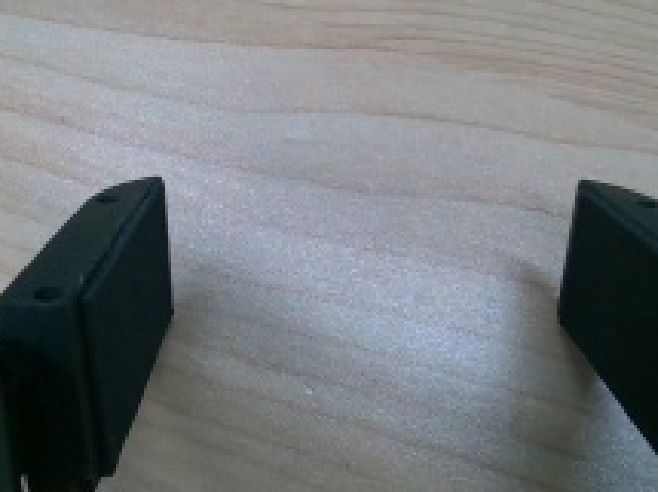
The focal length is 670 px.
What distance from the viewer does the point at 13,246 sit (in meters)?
0.110

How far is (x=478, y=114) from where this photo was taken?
0.409 ft

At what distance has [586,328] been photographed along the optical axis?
97mm

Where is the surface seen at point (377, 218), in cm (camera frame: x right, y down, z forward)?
(0.8, -0.5, 11.5)

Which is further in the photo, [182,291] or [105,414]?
[182,291]

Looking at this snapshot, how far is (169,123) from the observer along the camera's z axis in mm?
122

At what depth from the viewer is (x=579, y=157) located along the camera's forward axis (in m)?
0.121

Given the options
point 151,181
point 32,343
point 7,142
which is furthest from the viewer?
point 7,142

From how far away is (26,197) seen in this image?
0.375ft

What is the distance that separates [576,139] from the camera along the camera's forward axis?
12.3 cm

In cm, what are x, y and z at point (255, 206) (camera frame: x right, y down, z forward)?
(-1.3, -0.7, 11.5)

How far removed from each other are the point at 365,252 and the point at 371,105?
1.20 inches

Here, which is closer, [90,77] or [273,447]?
[273,447]

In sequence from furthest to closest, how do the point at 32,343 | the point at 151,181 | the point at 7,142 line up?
the point at 7,142 > the point at 151,181 > the point at 32,343

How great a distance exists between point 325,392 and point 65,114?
7.0 cm

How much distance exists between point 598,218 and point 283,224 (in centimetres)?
5.0

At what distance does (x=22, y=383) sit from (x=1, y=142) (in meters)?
0.068

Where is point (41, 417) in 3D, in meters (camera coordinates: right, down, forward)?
(-0.029, 0.017, 0.068)

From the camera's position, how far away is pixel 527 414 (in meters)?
0.102

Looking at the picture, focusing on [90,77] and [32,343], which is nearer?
[32,343]

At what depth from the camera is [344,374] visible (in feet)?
0.339

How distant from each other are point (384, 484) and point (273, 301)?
0.105 feet
